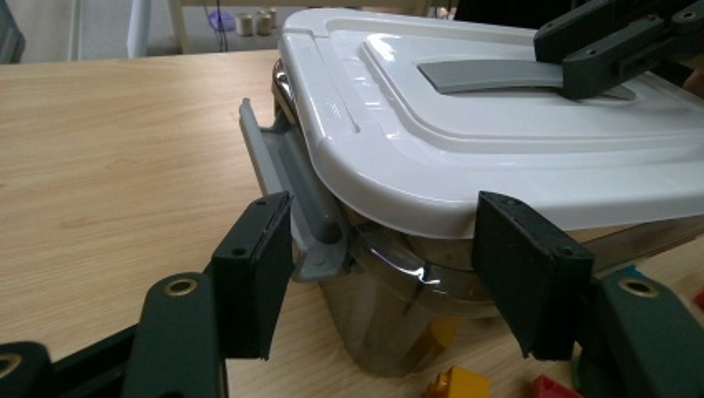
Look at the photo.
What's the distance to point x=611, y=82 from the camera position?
0.170 m
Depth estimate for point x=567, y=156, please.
0.143 m
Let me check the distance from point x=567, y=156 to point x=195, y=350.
0.147 m
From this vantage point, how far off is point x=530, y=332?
0.071 m
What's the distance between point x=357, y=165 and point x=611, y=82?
0.149 m
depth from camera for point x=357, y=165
0.100 m
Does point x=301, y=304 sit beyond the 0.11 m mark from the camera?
Yes
